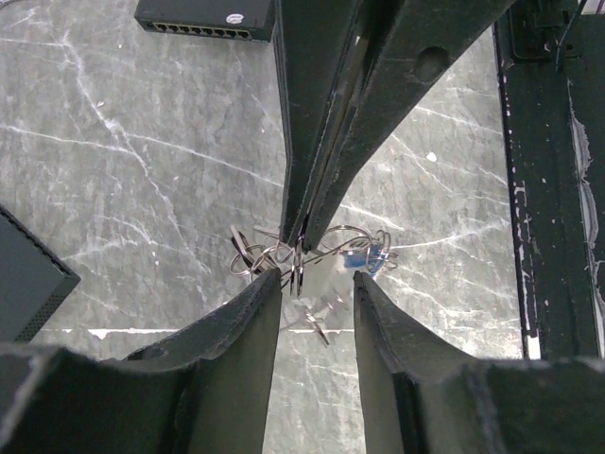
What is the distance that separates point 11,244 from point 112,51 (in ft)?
0.821

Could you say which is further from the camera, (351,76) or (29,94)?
(29,94)

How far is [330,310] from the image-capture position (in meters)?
0.397

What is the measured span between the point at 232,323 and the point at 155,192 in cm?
39.6

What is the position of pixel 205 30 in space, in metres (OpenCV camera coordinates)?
(-0.111, -0.227, 0.481)

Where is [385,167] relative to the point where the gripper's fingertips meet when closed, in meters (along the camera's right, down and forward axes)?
(0.080, -0.079, 0.267)

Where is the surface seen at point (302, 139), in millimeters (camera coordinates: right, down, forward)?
(0, -24, 114)

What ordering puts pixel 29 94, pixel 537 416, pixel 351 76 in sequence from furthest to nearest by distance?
pixel 29 94 → pixel 351 76 → pixel 537 416

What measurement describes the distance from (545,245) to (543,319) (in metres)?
0.069

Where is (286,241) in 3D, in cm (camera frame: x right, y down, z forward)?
(-0.5, 0.5, 14.6)

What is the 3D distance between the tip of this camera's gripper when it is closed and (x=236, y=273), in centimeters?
28.4

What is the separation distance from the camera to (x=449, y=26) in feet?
0.268

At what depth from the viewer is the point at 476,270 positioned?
37.9cm

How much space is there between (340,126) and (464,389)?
0.086m

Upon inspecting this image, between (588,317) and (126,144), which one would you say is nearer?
(588,317)

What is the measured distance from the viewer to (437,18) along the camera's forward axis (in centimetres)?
8.0

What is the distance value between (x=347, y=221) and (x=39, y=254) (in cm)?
32.2

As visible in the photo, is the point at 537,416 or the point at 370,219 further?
the point at 370,219

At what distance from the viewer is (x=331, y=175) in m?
0.119

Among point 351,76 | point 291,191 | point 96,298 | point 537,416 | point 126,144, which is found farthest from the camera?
point 126,144

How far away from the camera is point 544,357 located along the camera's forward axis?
0.351 meters

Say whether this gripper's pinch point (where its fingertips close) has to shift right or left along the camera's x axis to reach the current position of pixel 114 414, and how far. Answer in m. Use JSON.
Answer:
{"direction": "left", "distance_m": 0.025}

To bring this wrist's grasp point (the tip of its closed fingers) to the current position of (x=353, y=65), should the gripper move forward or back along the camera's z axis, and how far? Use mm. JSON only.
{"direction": "back", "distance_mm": 54}

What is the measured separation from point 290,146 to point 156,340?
36.6 cm

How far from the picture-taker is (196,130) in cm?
46.6

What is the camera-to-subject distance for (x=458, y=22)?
0.081 meters

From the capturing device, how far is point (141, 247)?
0.449 meters
